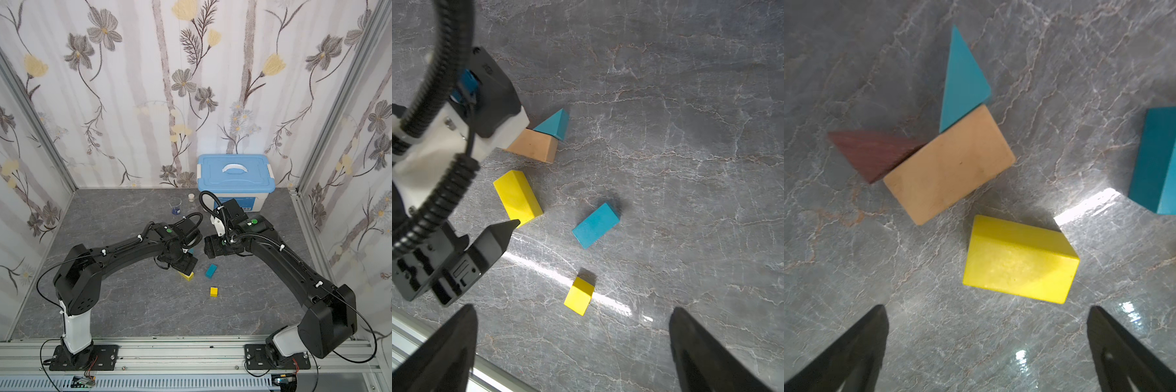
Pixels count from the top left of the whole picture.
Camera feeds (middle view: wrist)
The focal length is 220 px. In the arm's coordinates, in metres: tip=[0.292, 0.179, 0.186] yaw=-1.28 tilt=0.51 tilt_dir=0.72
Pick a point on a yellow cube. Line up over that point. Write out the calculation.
Yellow cube: pixel (579, 296)
Spot straight below the gripper: (605, 237)
Gap right in the image ≈ -0.028 m
Gap up in the image ≈ -0.061 m
Image right, in the arm's axes = (cos(yaw), sin(yaw)) = (cos(-1.28), sin(-1.28)) = (0.287, -0.958)
Image up, in the arm's axes = (-sin(yaw), cos(yaw)) = (0.958, 0.287)
Move = gap right × image right + gap up × image up = -0.028 × (0.287, -0.958) + (-0.061) × (0.958, 0.287) = (-0.066, 0.009) m
Goal = tip + move = (0.292, 0.179) + (-0.066, 0.009) = (0.226, 0.188) m
Length of the move = √((-0.066)² + 0.009²) = 0.067 m
Lined up already (within 0.02 m)? 0.067 ≥ 0.02, so no
